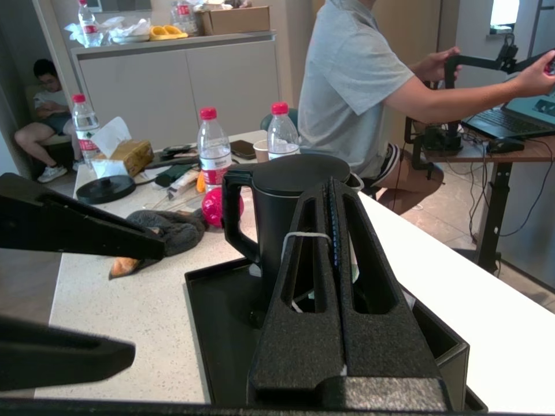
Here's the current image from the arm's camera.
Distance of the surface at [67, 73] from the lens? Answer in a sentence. The camera is 207 cm from the surface at [67, 73].
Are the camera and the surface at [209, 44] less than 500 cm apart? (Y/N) Y
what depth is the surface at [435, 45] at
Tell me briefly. Maybe 281 cm.
